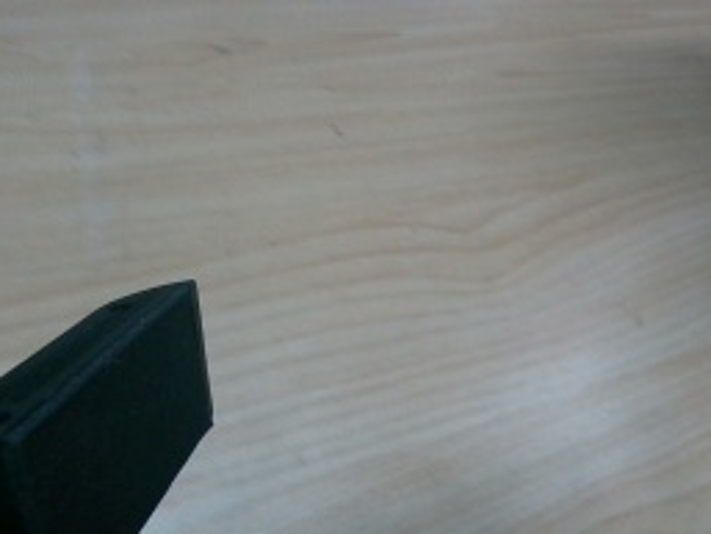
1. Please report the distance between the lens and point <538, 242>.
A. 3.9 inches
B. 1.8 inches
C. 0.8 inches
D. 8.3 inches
D
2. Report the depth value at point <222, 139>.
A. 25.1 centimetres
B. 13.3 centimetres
A
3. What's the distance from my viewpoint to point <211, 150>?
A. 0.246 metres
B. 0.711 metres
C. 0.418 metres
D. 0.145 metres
A
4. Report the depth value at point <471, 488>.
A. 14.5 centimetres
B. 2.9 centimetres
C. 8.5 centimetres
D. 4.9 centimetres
A
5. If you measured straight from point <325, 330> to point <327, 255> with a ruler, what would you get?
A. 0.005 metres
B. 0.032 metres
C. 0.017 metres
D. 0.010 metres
B
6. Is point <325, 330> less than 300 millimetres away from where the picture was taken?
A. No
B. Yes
B
